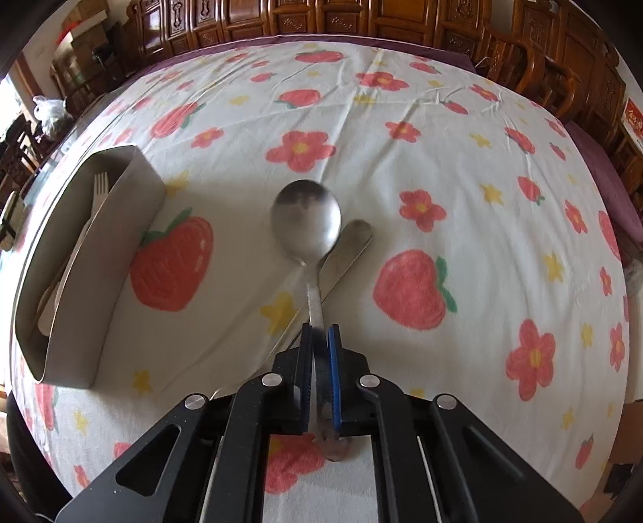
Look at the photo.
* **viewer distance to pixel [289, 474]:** 10.2cm
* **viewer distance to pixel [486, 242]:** 14.9cm
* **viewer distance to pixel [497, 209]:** 15.9cm
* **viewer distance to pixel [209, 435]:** 6.1cm
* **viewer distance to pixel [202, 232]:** 16.4cm
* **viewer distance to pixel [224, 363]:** 12.9cm
